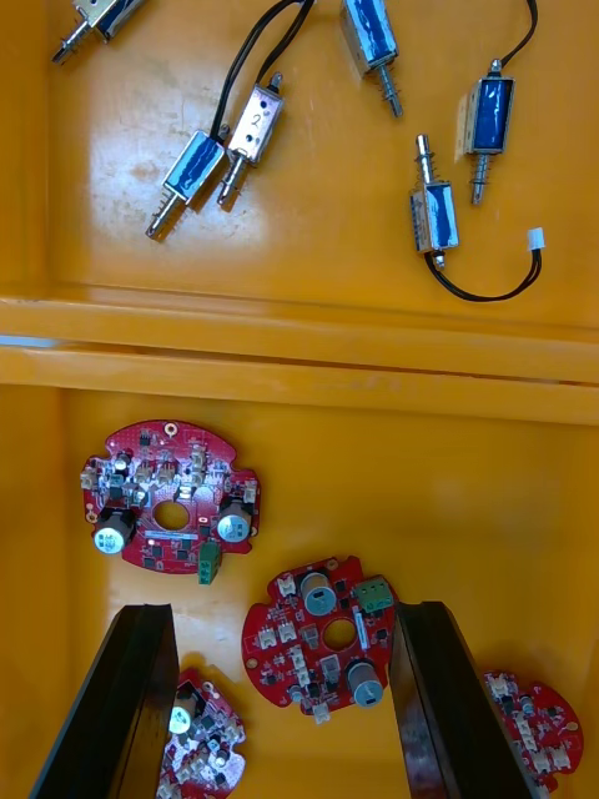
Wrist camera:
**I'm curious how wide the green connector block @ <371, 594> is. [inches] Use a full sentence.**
Side to side, the width of the green connector block @ <371, 594> is about 0.7 inches.

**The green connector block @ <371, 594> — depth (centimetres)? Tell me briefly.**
The depth of the green connector block @ <371, 594> is 25.9 centimetres.

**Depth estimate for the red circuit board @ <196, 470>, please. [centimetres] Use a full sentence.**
The z-distance from the camera to the red circuit board @ <196, 470> is 24.4 centimetres.

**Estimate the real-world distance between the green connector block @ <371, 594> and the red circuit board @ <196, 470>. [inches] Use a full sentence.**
Measured point to point, the green connector block @ <371, 594> and the red circuit board @ <196, 470> are 4.5 inches apart.

